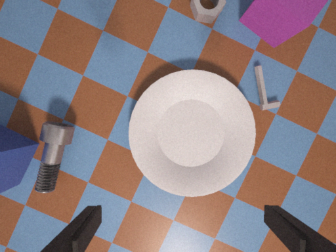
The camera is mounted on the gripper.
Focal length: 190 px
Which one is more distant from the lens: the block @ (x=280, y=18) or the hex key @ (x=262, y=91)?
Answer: hex key
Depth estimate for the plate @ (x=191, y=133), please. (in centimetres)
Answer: 22.4
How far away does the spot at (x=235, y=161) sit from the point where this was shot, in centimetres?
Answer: 21.8
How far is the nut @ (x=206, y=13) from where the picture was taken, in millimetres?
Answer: 205
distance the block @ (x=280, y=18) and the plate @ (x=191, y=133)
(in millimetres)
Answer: 142
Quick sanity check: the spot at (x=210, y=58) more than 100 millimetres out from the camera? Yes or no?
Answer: Yes.
